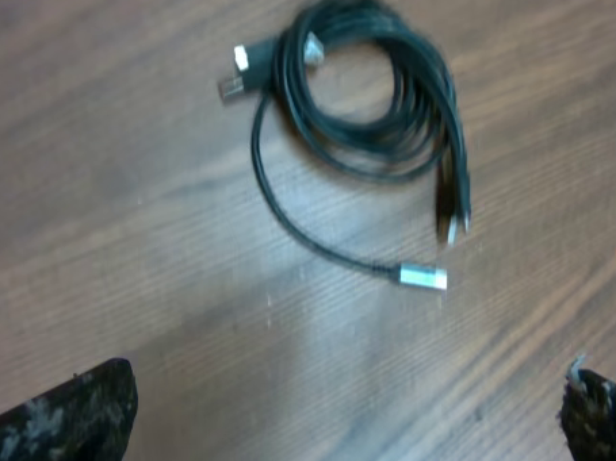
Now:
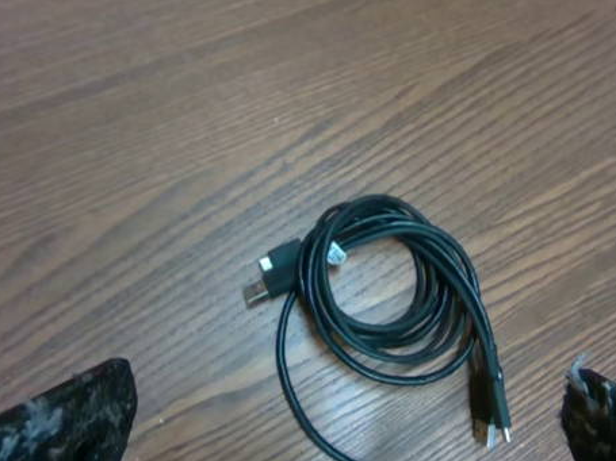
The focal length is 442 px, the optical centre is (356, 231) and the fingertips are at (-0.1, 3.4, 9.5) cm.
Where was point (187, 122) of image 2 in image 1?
out of view
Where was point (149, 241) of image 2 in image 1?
[122, 31]
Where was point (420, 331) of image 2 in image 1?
[396, 136]
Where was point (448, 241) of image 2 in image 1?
[430, 52]
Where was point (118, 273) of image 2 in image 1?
[90, 62]
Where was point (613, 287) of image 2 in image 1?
[589, 116]
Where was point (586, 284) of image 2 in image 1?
[562, 111]
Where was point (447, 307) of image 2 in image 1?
[423, 116]
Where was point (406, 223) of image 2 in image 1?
[389, 29]
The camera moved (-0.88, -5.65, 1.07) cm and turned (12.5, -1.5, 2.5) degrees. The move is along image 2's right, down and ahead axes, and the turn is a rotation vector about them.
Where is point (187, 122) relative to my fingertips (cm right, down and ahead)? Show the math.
In image 1: out of view, so can't triangulate
Depth ≈ 28.8 cm
Right of the camera = (x - centre x) · depth / focal length = (187 - 356) · 28.8 / 442 = -11.0 cm
Down from the camera = (y - centre y) · depth / focal length = (122 - 231) · 28.8 / 442 = -7.1 cm
Offset = (right, down, depth) - fingertips = (-11.0, -7.1, 28.8) - (-0.1, 3.4, 9.5) = (-10.9, -10.5, 19.3) cm
Is that point where the fingertips would close? no
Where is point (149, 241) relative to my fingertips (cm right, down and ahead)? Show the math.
In image 1: (122, 31)
Lens distortion: small
Corrected for the turn = (122, 31) rotated by (-12.5, 1.5, -2.5) degrees = (146, 149)
Parallax in y = 149 - 241 = -92 px
Pixels from centre = 149 - 231 = -82 px
Depth = (focal length · move down - pixels from centre · move ahead) / parallax = (442 · (-5.65) - (-82) · 1.07) / (-92) = (-2497.3 - (-87.74)) / (-92) = -2409.56 / (-92) = 26.2 cm
Right of the camera = (x - centre x) · depth / focal length = (149 - 356) · 26.2 / 442 = -12.3 cm
Down from the camera = (y - centre y) · depth / focal length = (241 - 231) · 26.2 / 442 = 0.6 cm
Offset = (right, down, depth) - fingertips = (-12.3, 0.6, 26.2) - (-0.1, 3.4, 9.5) = (-12.2, -2.8, 16.7) cm
Is that point where the fingertips would close? no
